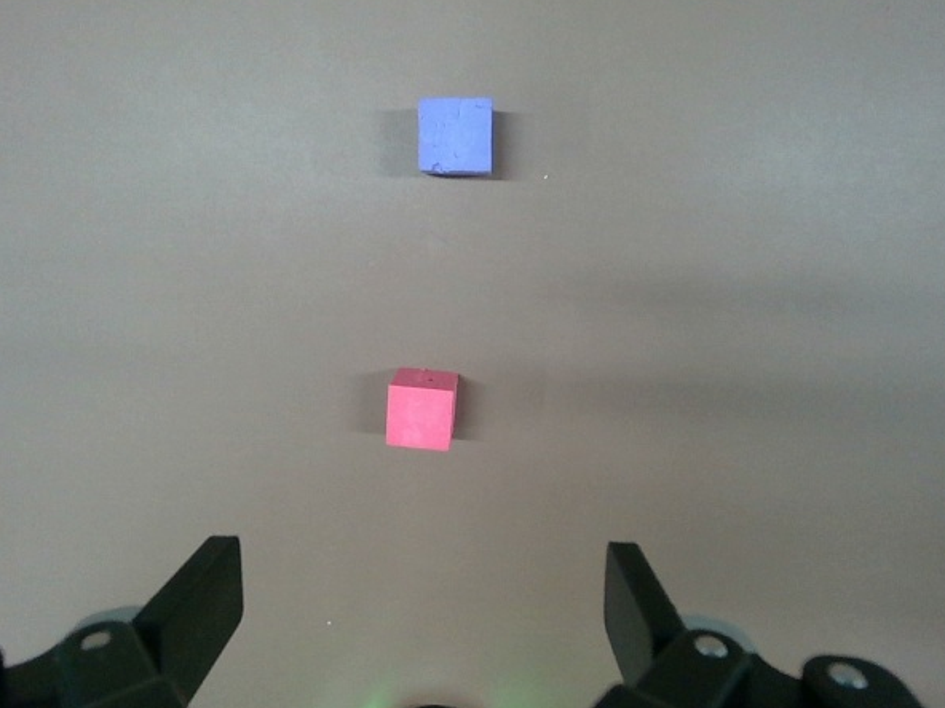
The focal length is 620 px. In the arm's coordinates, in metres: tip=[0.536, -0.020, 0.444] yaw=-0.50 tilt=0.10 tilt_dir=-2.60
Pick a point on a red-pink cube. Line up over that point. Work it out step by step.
Red-pink cube: at (420, 393)
Going straight down, the gripper lands at: (476, 325)
Offset right in the image ≈ -0.050 m
Offset up in the image ≈ -0.053 m
Image right, in the arm's axes = (cos(yaw), sin(yaw)) = (cos(-0.50), sin(-0.50)) = (0.878, -0.479)
Image up, in the arm's axes = (-sin(yaw), cos(yaw)) = (0.479, 0.878)
Move = offset right × image right + offset up × image up = -0.050 × (0.878, -0.479) + (-0.053) × (0.479, 0.878) = (-0.069, -0.023) m
New position = tip + move = (0.536, -0.020) + (-0.069, -0.023) = (0.467, -0.043) m
Length of the move = √((-0.069)² + (-0.023)²) = 0.073 m
Lined up before the move (within 0.02 m)? 0.073 ≥ 0.02, so no
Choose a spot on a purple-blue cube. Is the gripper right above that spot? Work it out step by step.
Purple-blue cube: at (455, 125)
Going straight down, the gripper lands at: (476, 325)
Offset right in the image ≈ -0.013 m
Offset up in the image ≈ 0.178 m
Image right, in the arm's axes = (cos(yaw), sin(yaw)) = (cos(-0.50), sin(-0.50)) = (0.878, -0.479)
Image up, in the arm's axes = (-sin(yaw), cos(yaw)) = (0.479, 0.878)
Move = offset right × image right + offset up × image up = -0.013 × (0.878, -0.479) + 0.178 × (0.479, 0.878) = (0.074, 0.163) m
New position = tip + move = (0.536, -0.020) + (0.074, 0.163) = (0.610, 0.143) m
Length of the move = √(0.074² + 0.163²) = 0.179 m
Lined up (within 0.02 m)? 0.179 ≥ 0.02, so no
